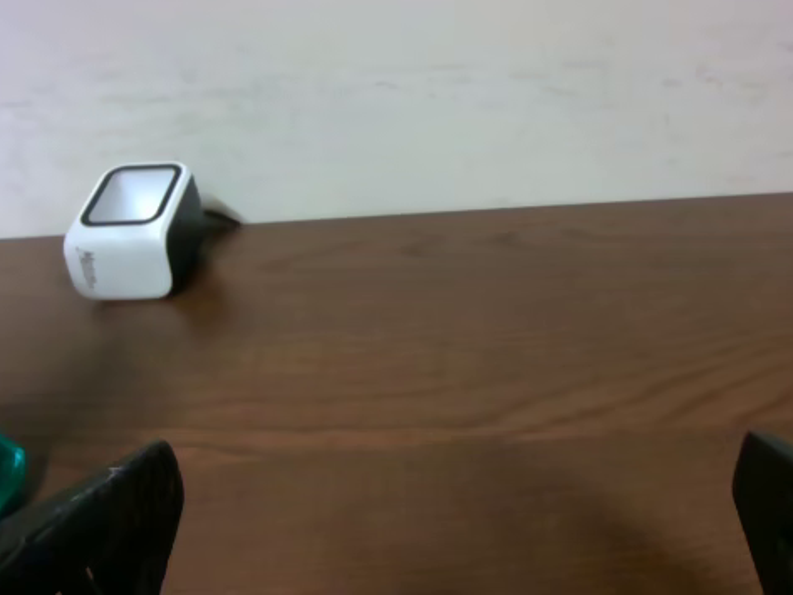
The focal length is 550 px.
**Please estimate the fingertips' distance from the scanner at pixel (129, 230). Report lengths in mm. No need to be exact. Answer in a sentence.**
Measured from the fingertips, the scanner at pixel (129, 230) is 446 millimeters away.

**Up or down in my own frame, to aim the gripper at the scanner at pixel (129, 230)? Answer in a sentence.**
In the end effector's frame, the vertical direction toward the scanner at pixel (129, 230) is down.

